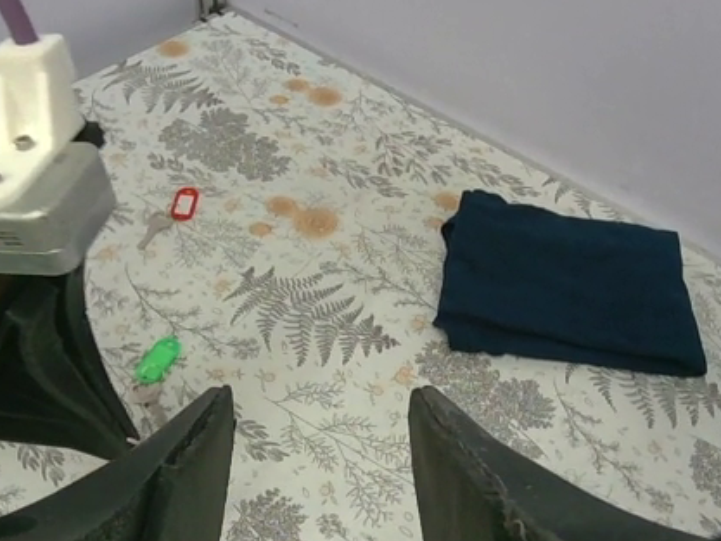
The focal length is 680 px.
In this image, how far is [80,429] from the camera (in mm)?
301

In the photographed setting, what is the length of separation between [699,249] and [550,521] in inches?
27.47

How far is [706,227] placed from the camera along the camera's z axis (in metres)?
0.70

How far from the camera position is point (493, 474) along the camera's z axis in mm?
95

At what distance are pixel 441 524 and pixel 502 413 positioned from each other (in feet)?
1.47

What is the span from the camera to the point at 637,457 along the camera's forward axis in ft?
1.72

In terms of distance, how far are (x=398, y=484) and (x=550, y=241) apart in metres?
0.27

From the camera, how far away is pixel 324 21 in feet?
2.90

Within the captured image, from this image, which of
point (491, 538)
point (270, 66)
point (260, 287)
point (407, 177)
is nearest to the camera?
point (491, 538)

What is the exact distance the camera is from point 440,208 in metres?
0.70

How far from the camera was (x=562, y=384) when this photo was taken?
22.23 inches

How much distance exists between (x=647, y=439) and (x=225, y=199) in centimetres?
44.3

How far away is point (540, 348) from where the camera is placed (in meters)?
0.57

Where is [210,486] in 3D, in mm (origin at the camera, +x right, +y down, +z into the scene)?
(-27, 38, 117)

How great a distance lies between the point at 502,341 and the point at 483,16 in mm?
365

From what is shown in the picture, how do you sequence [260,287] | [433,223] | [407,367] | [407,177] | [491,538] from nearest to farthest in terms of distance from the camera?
[491,538]
[407,367]
[260,287]
[433,223]
[407,177]

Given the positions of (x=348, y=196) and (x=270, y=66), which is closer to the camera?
(x=348, y=196)

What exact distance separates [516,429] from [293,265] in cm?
24.6

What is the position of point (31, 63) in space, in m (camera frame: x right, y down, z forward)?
(-0.100, -0.063, 0.205)

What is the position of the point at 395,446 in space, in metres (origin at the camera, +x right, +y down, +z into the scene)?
(0.026, 0.135, 0.511)

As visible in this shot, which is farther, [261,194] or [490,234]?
[261,194]

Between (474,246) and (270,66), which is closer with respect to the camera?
(474,246)

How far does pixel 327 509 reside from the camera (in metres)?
0.47
